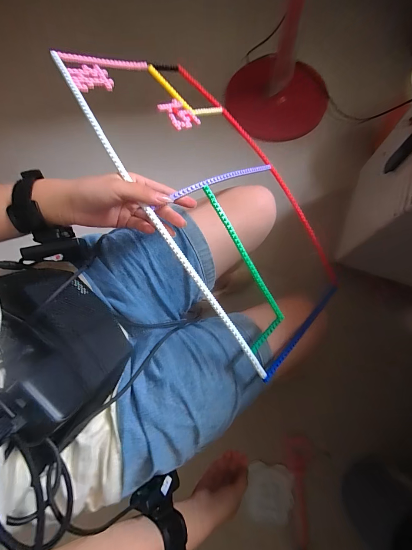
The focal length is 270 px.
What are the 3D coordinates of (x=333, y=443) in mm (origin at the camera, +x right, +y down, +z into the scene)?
(411, 540, 863)

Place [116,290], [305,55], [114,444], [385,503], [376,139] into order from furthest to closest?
[305,55], [376,139], [385,503], [116,290], [114,444]

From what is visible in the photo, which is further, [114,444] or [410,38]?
[410,38]

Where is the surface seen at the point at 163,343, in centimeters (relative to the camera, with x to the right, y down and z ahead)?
(-6.3, 10.2, 39.7)

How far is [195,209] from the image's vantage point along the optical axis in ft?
1.38

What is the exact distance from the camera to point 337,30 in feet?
4.38

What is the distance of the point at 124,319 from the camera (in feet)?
1.25

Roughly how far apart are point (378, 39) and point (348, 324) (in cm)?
130.1

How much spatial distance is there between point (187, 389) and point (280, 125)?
1114 mm

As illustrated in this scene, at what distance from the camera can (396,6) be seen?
45.14 inches

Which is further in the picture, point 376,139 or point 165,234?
point 376,139

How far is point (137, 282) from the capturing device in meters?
0.39

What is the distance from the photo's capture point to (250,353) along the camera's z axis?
1.126 feet

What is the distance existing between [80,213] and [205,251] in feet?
0.59

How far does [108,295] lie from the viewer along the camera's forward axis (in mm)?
378

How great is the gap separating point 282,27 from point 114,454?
138.0cm

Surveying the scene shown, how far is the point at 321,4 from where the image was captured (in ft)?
4.44

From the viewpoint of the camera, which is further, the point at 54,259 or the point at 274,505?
the point at 274,505

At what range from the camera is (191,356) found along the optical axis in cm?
37.6

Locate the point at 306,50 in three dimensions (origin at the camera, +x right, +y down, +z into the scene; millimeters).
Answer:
(527, -1176, 1407)

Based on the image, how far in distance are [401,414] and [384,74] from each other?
140.2cm

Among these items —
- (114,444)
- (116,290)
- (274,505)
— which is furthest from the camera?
(274,505)

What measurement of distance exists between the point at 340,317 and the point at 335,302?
64mm
